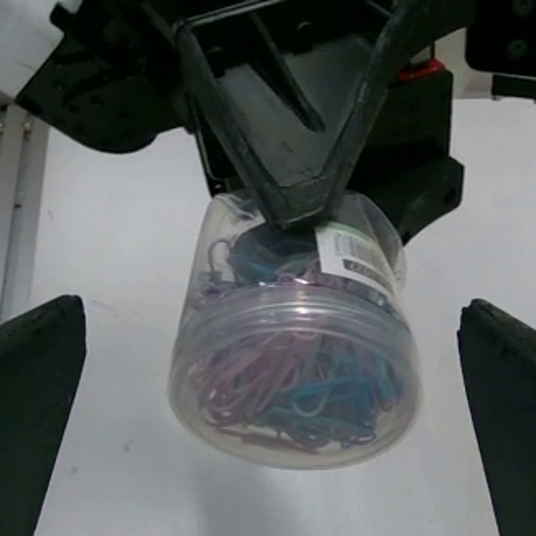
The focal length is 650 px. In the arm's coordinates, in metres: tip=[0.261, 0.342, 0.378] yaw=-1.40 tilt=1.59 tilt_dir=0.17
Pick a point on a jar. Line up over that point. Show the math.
Jar: pixel (297, 352)
Where the gripper would land: (269, 312)
Error right in the picture ≈ 0.006 m
Error up in the picture ≈ -0.013 m
Picture right, in the arm's axes = (cos(yaw), sin(yaw)) = (cos(-1.40), sin(-1.40)) = (0.170, -0.985)
Picture up, in the arm's axes = (-sin(yaw), cos(yaw)) = (0.985, 0.170)
Move = error right × picture right + error up × picture up = 0.006 × (0.170, -0.985) + (-0.013) × (0.985, 0.170) = (-0.012, -0.008) m
New position = tip + move = (0.261, 0.342) + (-0.012, -0.008) = (0.249, 0.334) m
Length of the move = √((-0.012)² + (-0.008)²) = 0.014 m
Lined up before moving (within 0.02 m)? 0.014 < 0.02, so yes
